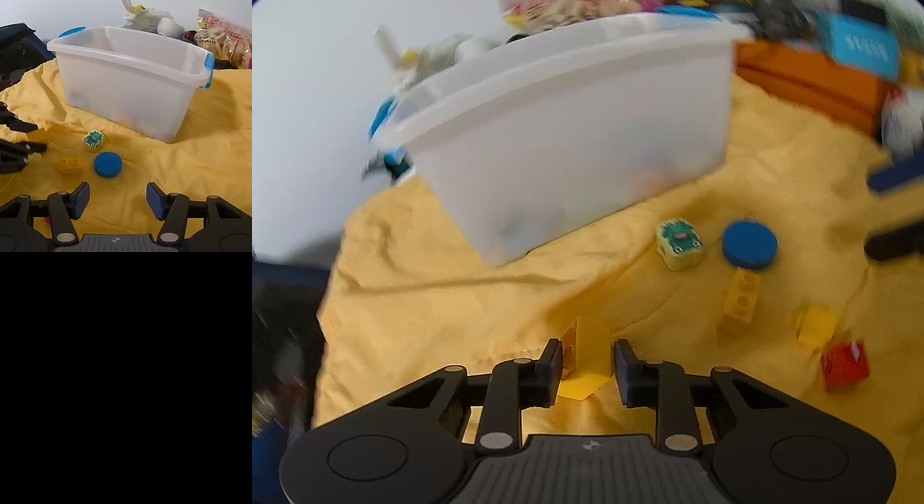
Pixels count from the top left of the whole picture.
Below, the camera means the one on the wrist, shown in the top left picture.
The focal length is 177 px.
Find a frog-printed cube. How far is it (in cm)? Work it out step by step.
Pixel: (93, 138)
Endpoints: (86, 148), (100, 131)
Size in the image = sqrt((100 - 86)^2 + (148 - 131)^2) = 22 px
True size: about 3.3 cm
Depth = focal length * true size / size in the image = 177 * 3.3 / 22 = 26.6 cm
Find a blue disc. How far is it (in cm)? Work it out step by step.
Pixel: (108, 167)
Endpoints: (93, 164), (122, 164)
Size in the image = 122 - 93 = 29 px
True size: about 3.9 cm
Depth = focal length * true size / size in the image = 177 * 3.9 / 29 = 23.8 cm
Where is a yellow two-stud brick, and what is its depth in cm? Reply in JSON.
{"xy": [70, 165], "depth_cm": 21.8}
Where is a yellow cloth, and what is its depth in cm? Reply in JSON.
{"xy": [203, 151], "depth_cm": 27.4}
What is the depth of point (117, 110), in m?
0.29
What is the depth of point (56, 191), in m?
0.21
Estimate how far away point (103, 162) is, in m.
0.24
